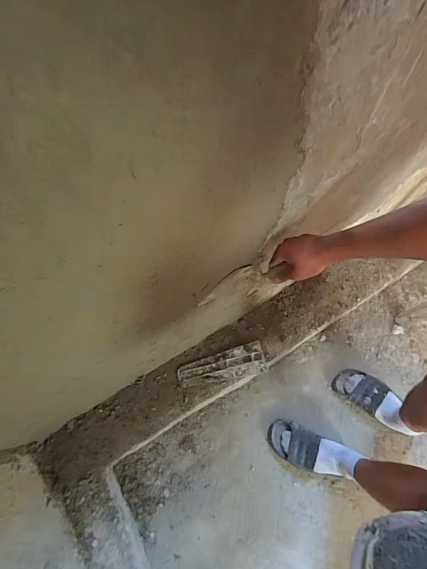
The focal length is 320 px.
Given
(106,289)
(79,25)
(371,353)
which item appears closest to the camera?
(79,25)

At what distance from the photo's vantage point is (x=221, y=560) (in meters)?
0.967

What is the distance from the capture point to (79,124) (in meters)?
0.229

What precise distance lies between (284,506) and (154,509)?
1.344ft

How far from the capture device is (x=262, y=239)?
62.9cm

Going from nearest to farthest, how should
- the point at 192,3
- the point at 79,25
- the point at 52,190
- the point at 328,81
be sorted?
the point at 79,25
the point at 192,3
the point at 52,190
the point at 328,81

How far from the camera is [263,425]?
1.092m

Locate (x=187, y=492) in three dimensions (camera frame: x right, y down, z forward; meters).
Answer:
(-0.083, 0.660, 1.025)

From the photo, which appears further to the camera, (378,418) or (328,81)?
(378,418)

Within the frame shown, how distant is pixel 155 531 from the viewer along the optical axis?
3.231 feet

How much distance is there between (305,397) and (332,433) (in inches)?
5.27

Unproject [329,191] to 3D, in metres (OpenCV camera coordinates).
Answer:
(0.225, -0.181, 0.630)

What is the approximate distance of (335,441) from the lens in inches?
41.27

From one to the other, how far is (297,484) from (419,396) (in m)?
0.505

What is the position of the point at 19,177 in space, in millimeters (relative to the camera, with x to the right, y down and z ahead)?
(-141, -78, 235)

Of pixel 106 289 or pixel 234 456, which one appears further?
pixel 234 456

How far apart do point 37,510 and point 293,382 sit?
83.1cm

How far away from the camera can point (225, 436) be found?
108.7cm

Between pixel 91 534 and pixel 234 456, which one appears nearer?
pixel 91 534

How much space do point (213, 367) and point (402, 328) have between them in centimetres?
71.7

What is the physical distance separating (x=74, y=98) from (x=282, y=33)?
17.6 cm

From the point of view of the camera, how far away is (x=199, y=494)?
102.5cm

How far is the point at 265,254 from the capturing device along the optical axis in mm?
720
